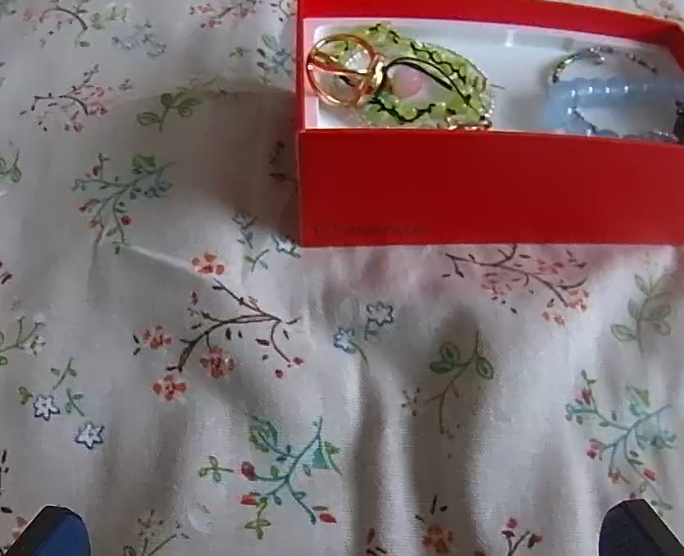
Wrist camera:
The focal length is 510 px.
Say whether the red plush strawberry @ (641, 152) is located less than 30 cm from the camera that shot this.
I'd need a view that shows the red plush strawberry, and this one doesn't.
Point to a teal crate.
I can't spot any teal crate.
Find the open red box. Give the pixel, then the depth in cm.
(512, 190), 20.2 cm
